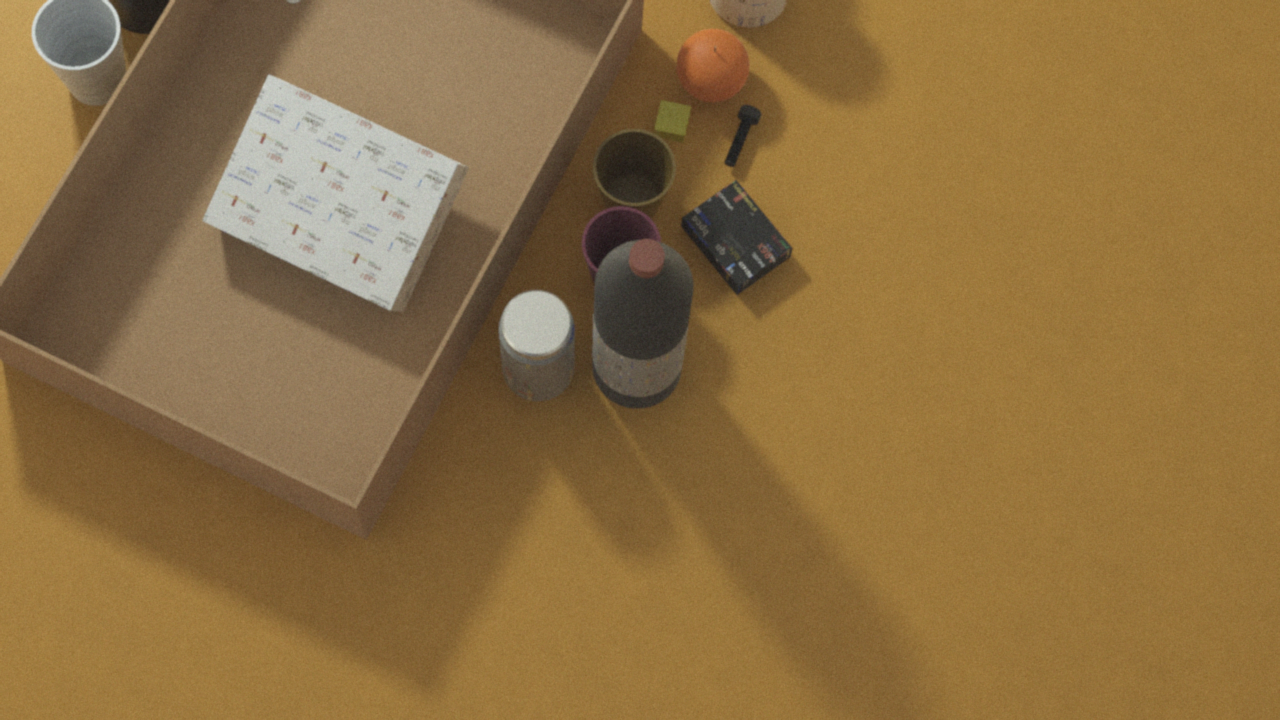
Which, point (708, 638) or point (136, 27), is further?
point (136, 27)

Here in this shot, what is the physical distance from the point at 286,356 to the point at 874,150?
0.625 meters

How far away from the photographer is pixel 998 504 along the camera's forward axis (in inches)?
91.91

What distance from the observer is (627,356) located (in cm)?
220.3

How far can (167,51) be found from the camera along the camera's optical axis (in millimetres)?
2384

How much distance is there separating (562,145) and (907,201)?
35.7 cm

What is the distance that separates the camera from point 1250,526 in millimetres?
2335

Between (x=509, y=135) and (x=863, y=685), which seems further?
(x=509, y=135)

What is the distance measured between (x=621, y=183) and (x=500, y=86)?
162mm

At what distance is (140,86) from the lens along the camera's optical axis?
2.357 meters

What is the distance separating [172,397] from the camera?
2340 mm

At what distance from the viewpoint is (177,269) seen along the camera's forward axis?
2381 millimetres

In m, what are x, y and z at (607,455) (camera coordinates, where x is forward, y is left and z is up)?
(2.338, 0.031, -0.092)

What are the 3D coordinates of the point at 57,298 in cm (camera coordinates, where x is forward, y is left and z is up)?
(236.8, 57.1, 6.0)

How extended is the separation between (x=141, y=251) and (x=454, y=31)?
0.388 m

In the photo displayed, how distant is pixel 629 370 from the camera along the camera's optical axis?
2.240m
